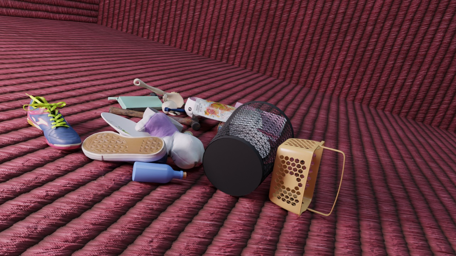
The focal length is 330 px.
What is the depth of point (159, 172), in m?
0.794
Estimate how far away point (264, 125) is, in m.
1.303
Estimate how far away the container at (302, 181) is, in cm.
85.5
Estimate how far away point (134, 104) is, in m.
1.291
